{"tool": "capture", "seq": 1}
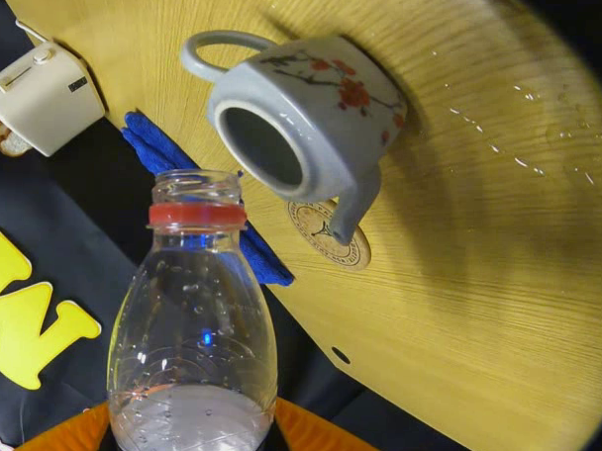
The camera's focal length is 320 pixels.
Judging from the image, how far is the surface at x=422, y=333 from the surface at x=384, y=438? 24.5 in
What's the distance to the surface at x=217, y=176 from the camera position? 3.7 in
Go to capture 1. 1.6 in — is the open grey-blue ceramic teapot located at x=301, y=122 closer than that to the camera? No
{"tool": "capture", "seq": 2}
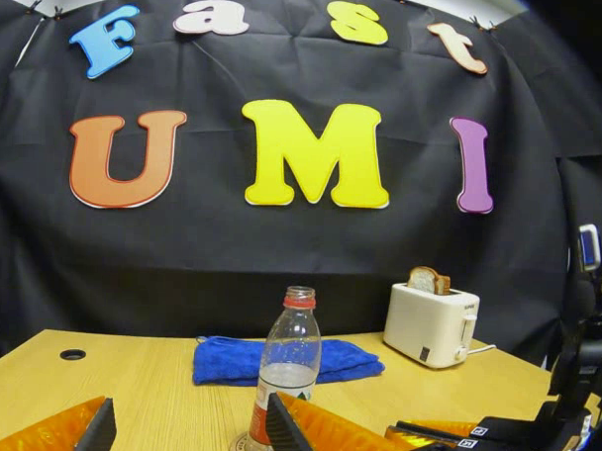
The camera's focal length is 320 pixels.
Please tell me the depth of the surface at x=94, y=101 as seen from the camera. 24.2 in
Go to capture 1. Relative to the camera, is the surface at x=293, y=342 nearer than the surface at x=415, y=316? No
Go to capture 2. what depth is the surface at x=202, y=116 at 26.1 in
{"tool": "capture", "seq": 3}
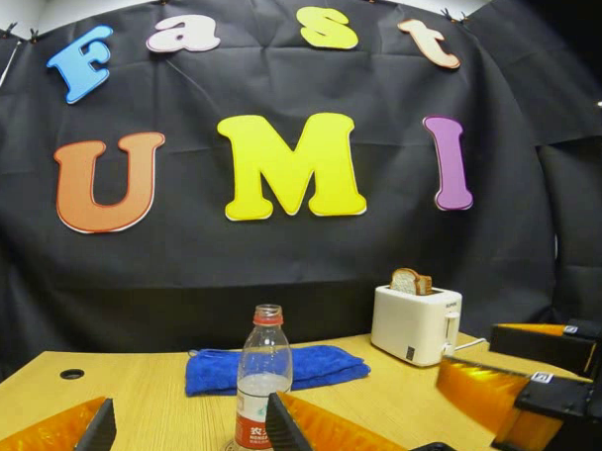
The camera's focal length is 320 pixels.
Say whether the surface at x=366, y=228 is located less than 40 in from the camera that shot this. Yes
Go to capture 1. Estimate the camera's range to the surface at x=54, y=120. 13.6 in
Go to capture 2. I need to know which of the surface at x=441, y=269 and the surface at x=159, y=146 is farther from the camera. The surface at x=441, y=269
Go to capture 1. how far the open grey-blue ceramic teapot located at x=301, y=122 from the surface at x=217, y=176 1.2 in
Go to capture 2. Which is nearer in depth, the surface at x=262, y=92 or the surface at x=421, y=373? The surface at x=421, y=373
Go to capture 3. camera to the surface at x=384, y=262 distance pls 29.2 in
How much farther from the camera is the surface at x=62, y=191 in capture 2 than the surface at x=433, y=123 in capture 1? 17.2 in
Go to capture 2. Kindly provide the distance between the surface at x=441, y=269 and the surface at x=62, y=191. 36.1 in
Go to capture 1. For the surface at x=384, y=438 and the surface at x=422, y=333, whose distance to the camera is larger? The surface at x=384, y=438
